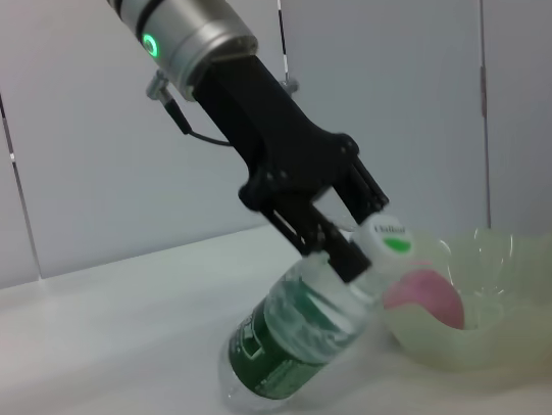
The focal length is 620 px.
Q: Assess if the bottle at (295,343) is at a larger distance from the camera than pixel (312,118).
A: nope
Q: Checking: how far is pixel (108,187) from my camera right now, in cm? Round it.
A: 86 cm
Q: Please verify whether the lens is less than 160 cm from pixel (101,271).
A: yep
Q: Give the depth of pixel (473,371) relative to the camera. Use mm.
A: 454 mm
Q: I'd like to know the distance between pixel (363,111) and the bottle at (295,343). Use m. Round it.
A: 0.46 m
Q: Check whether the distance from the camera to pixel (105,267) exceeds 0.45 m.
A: yep
